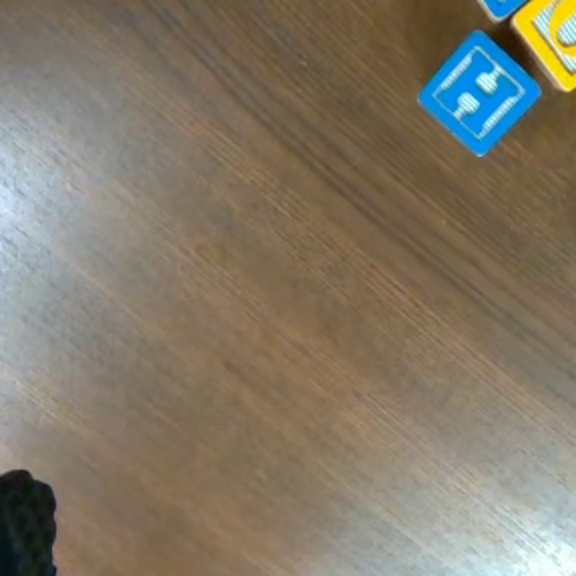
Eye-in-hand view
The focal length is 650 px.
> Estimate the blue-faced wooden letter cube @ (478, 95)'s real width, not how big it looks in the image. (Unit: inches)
1.2 inches
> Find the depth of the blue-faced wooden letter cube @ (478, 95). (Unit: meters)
0.216 meters
